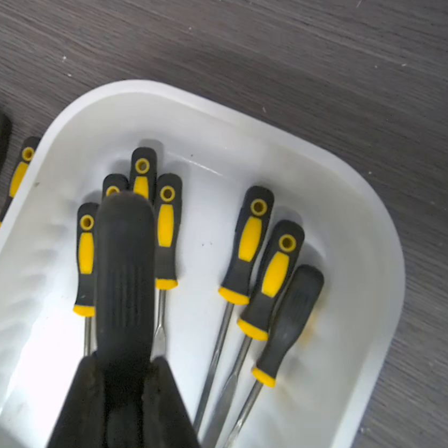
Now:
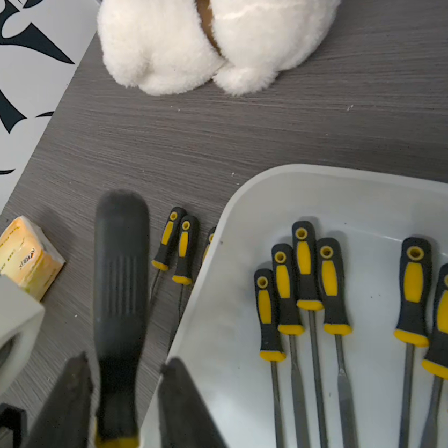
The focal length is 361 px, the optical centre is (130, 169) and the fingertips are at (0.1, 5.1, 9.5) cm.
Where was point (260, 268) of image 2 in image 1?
[85, 202]
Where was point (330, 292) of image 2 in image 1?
[164, 242]
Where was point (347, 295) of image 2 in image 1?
[179, 243]
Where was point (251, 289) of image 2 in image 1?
[71, 230]
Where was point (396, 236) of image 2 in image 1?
[242, 179]
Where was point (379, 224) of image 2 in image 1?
[226, 162]
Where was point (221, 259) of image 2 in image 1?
[39, 194]
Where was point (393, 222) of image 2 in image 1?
[241, 164]
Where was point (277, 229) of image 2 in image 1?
[112, 151]
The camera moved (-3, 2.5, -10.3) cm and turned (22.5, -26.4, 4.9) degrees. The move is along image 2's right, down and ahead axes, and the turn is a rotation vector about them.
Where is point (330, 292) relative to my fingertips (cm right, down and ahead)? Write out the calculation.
In image 1: (164, 242)
Lens distortion: small
With the camera's turn undone = (164, 242) rotated by (-22.5, 26.4, -4.9) degrees = (402, 435)
Parallax in y = 435 - 292 = 143 px
Pixels from centre = 435 - 169 = 266 px
Depth = (focal length * move down - pixels from centre * move ahead) / parallax = (361 * 2.5 - 266 * (-10.3)) / 143 = (902.5 - (-2739.8)) / 143 = 3642.3 / 143 = 25.5 cm
Right of the camera ~ 14.2 cm
Down from the camera ~ 8.1 cm
Offset = (right, down, depth) - fingertips = (14.2, 8.1, 25.5) - (0.1, 5.1, 9.5) = (14.1, 3.0, 16.0) cm
Is that point where the fingertips would close? no
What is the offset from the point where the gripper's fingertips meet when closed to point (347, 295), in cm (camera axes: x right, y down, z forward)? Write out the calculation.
In image 1: (179, 243)
Lens distortion: small
With the camera's turn undone = (179, 243) rotated by (-22.5, 26.4, -4.9) degrees = (429, 440)
Parallax in y = 440 - 295 = 145 px
Pixels from centre = 440 - 169 = 271 px
Depth = (focal length * move down - pixels from centre * move ahead) / parallax = (361 * 2.5 - 271 * (-10.3)) / 145 = (902.5 - (-2791.3)) / 145 = 3693.8 / 145 = 25.5 cm
Right of the camera ~ 15.4 cm
Down from the camera ~ 8.3 cm
Offset = (right, down, depth) - fingertips = (15.4, 8.3, 25.5) - (0.1, 5.1, 9.5) = (15.3, 3.2, 16.0) cm
Is that point where the fingertips would close? no
